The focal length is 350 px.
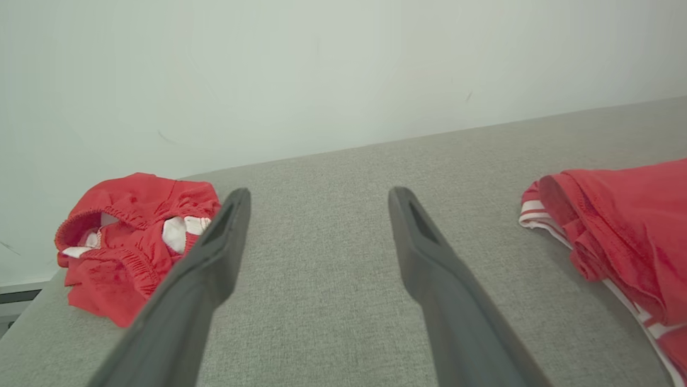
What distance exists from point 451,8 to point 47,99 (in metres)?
0.751

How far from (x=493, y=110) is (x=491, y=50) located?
0.366 ft

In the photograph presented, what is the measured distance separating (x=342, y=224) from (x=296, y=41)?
398 mm

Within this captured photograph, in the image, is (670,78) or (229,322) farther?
(670,78)

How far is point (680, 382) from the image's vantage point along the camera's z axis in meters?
0.191

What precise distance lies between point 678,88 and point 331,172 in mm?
742

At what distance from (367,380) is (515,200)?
214mm

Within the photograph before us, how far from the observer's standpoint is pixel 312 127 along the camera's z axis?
0.662m

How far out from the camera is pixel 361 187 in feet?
1.263

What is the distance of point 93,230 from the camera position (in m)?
0.327

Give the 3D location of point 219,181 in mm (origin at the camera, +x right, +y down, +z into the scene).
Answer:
(-172, -17, 467)

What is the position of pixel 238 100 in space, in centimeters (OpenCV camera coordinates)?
(-19.5, -17.3, 62.4)

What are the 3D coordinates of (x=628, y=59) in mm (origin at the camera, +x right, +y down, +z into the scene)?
(530, -249, 657)

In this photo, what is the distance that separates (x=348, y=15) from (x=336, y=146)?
0.235 m

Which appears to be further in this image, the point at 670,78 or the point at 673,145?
the point at 670,78

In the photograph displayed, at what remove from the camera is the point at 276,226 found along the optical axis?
1.124 ft

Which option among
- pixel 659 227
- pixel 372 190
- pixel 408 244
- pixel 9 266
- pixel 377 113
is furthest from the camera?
pixel 9 266

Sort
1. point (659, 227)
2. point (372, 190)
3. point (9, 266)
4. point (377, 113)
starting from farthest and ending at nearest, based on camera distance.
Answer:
point (9, 266), point (377, 113), point (372, 190), point (659, 227)

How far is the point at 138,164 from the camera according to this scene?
2.171 ft

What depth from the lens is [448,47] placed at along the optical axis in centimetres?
61.7

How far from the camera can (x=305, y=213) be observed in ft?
1.164

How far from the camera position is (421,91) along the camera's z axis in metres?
0.650

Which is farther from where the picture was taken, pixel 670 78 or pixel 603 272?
pixel 670 78
